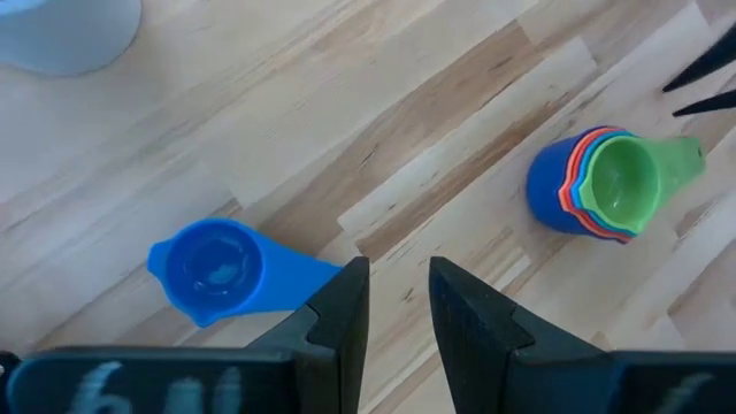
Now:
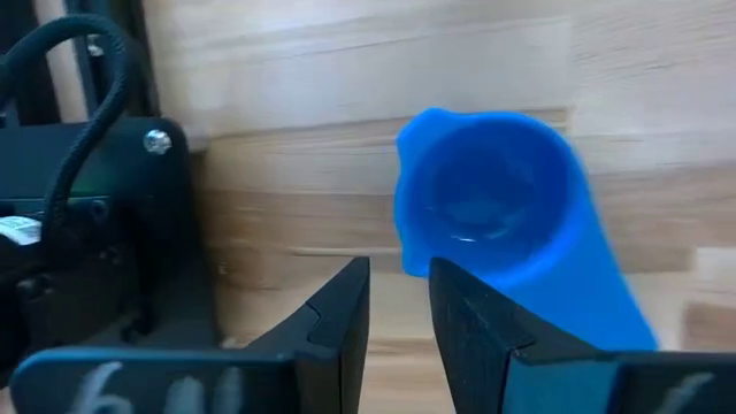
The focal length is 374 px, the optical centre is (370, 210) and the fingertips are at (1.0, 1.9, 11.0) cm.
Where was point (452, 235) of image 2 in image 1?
[216, 295]
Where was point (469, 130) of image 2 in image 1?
[181, 242]
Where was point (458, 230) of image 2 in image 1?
[219, 291]
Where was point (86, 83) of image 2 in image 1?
out of view
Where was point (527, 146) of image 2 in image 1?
[216, 232]
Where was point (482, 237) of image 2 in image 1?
[231, 287]
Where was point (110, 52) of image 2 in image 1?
out of view
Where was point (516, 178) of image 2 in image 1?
[229, 247]
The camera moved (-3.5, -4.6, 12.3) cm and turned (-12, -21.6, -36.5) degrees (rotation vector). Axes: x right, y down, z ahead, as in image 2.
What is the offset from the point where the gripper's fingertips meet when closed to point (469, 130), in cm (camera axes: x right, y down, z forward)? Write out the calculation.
Same point in image 1: (181, 242)
Lens distortion: small
Corrected for the turn = (181, 242) rotated by (12, 21.6, 36.5) degrees = (365, 100)
Parallax in x = 365 - 469 = -104 px
Pixels from centre = 365 - 370 = -5 px
Depth = (focal length × move right - pixels from centre × move ahead) / parallax = (374 × (-3.5) - (-5) × 12.3) / (-104) = (-1309 - (-61.5)) / (-104) = -1247.5 / (-104) = 12.0 cm
Right of the camera = (x - centre x) × depth / focal length = (469 - 370) × 12.0 / 374 = 3.2 cm
Down from the camera = (y - centre y) × depth / focal length = (130 - 210) × 12.0 / 374 = -2.6 cm
Offset = (right, down, depth) - fingertips = (3.2, -2.6, 12.0) - (1.0, 1.9, 11.0) = (2.2, -4.5, 1.0) cm
Between the fingers? no
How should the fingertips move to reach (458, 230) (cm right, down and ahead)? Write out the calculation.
Same point in image 1: (219, 291)
Lens distortion: small
Corrected for the turn = (219, 291) rotated by (12, 21.6, 36.5) degrees = (366, 158)
Parallax in x = 366 - 458 = -92 px
Pixels from centre = 366 - 370 = -4 px
Depth = (focal length × move right - pixels from centre × move ahead) / parallax = (374 × (-3.5) - (-4) × 12.3) / (-92) = (-1309 - (-49.2)) / (-92) = -1259.8 / (-92) = 13.7 cm
Right of the camera = (x - centre x) × depth / focal length = (458 - 370) × 13.7 / 374 = 3.2 cm
Down from the camera = (y - centre y) × depth / focal length = (230 - 210) × 13.7 / 374 = 0.7 cm
Offset = (right, down, depth) - fingertips = (3.2, 0.7, 13.7) - (1.0, 1.9, 11.0) = (2.2, -1.2, 2.7) cm
Between the fingers? no
